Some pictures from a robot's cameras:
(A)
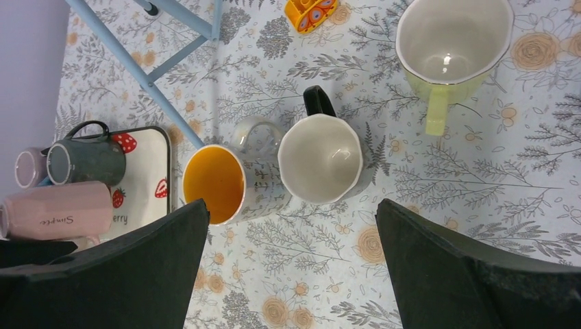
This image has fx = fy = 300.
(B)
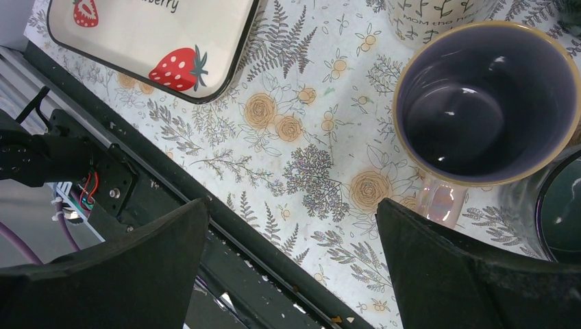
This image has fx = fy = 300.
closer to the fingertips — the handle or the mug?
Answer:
the handle
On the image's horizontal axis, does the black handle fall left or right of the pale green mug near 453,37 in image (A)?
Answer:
left
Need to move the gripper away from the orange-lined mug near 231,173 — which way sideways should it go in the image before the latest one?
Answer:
right
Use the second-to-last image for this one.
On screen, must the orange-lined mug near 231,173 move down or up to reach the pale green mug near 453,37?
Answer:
up
